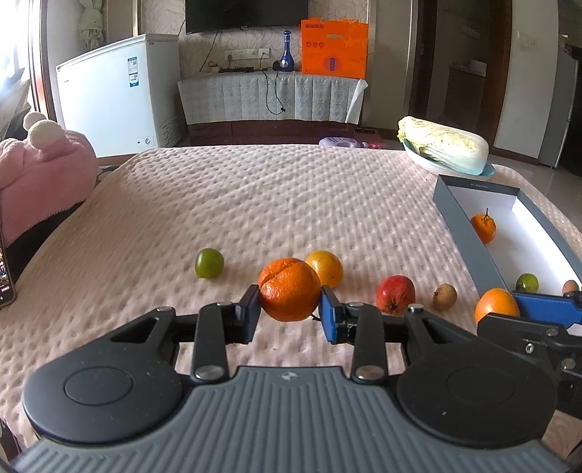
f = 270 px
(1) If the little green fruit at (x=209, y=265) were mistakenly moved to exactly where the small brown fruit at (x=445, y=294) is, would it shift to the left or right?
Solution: right
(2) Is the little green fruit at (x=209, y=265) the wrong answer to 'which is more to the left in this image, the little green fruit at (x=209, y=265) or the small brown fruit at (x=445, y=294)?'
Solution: no
